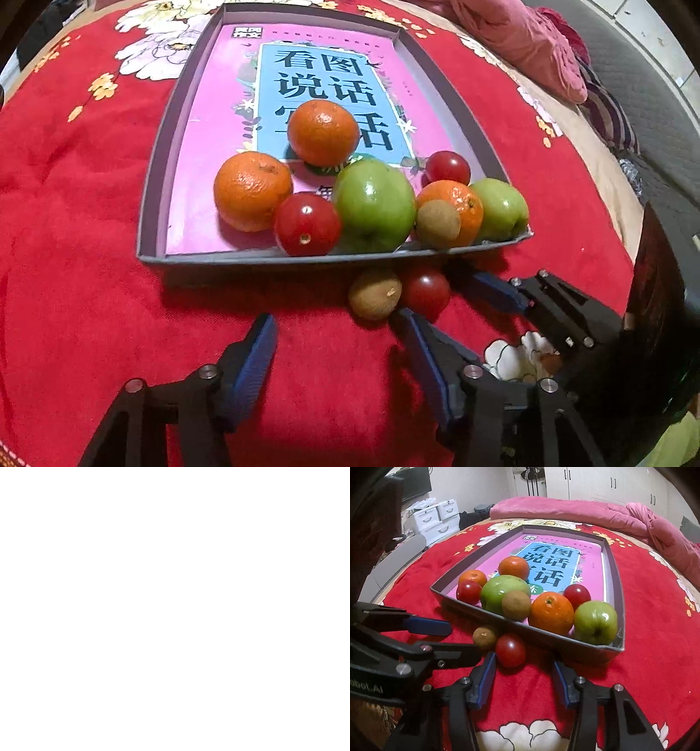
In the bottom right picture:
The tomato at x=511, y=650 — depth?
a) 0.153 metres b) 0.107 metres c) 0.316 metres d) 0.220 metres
b
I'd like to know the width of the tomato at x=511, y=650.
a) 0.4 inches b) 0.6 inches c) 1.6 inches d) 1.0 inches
d
